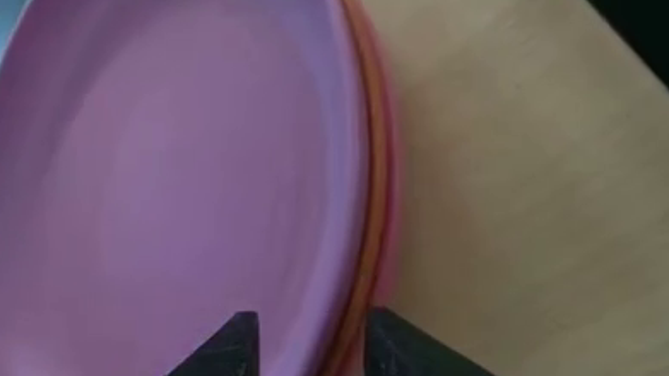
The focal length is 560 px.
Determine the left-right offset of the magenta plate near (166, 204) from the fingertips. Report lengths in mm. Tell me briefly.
Roughly 45 mm to the left.
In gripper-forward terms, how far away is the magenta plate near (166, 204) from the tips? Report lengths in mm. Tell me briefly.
Roughly 101 mm.
